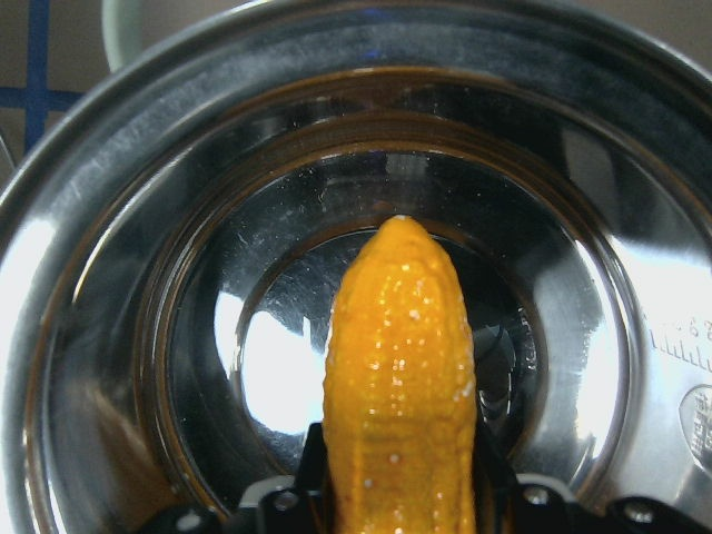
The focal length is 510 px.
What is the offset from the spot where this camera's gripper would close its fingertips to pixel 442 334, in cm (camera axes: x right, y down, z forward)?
(1.1, -4.1, -2.1)

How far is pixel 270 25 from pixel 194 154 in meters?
0.043

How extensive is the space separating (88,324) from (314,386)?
3.62 inches

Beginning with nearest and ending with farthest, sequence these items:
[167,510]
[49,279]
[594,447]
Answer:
[167,510], [49,279], [594,447]

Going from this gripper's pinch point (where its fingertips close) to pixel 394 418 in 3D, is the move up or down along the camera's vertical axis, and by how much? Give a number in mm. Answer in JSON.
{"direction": "up", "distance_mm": 20}

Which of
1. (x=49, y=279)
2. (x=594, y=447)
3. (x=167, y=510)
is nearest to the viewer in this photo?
(x=167, y=510)

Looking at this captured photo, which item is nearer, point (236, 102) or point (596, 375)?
point (236, 102)

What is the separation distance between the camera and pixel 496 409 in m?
0.216

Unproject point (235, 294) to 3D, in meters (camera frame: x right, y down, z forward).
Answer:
(-0.049, 0.012, 0.197)

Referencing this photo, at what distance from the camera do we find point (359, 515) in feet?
0.425

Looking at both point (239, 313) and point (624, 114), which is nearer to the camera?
point (624, 114)

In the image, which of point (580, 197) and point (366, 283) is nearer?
point (366, 283)

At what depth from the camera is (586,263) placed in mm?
189

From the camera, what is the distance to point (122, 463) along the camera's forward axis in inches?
6.63

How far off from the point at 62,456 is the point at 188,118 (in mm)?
103

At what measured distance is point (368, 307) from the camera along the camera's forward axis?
0.459 feet

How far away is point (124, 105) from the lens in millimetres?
129

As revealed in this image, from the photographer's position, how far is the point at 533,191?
0.185 m

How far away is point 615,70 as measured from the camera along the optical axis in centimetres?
12.9

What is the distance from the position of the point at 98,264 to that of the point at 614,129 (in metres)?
0.149

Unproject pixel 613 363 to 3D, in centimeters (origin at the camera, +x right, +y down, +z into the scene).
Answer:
(9.4, 3.7, 19.2)

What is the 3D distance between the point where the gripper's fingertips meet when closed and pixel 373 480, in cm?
3.1

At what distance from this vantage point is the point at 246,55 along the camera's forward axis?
131mm

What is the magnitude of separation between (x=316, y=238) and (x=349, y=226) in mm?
14

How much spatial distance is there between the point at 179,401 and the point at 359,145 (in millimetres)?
114

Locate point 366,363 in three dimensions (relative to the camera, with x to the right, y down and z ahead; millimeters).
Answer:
(1, 26, 135)

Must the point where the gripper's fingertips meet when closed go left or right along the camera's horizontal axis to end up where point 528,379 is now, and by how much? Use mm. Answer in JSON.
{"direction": "right", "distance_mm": 58}
